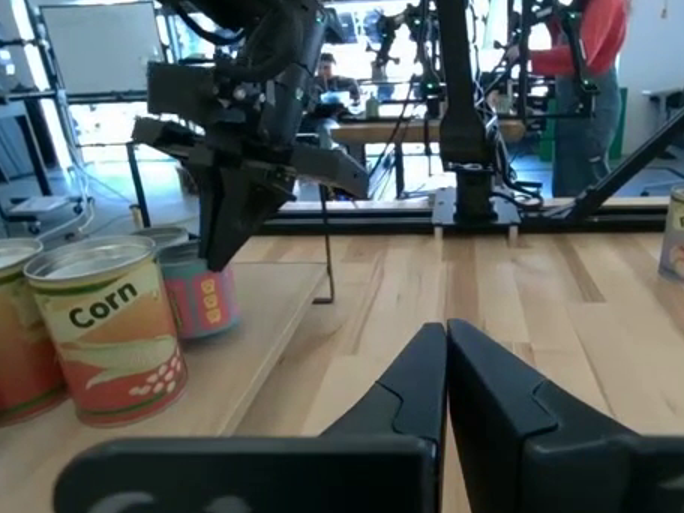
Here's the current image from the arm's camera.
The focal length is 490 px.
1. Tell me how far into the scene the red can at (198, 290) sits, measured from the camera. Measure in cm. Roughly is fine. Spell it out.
Thirty-six centimetres.
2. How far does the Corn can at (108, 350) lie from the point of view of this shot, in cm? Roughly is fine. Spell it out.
Twenty-nine centimetres.
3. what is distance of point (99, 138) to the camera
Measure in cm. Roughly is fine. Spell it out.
Three hundred ninety-eight centimetres.
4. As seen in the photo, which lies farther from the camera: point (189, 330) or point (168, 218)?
Point (168, 218).
